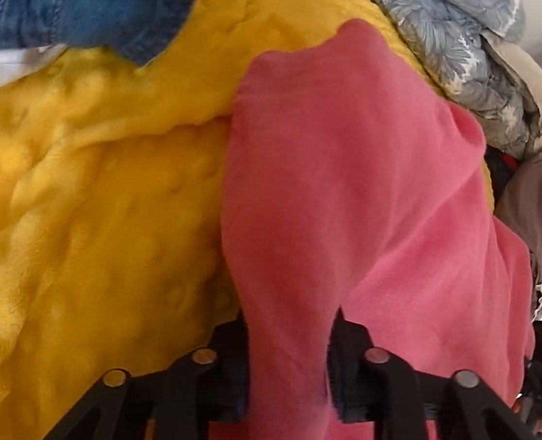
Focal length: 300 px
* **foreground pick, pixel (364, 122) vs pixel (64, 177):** Pixel (64, 177)
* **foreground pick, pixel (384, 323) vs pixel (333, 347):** Pixel (333, 347)
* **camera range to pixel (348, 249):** 9.7 centimeters
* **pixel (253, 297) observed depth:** 9.0 centimeters
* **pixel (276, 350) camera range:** 8.2 centimeters
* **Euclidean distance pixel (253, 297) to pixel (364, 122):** 7.5 centimeters
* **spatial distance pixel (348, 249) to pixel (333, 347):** 3.3 centimeters
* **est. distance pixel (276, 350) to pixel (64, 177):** 8.8 centimeters
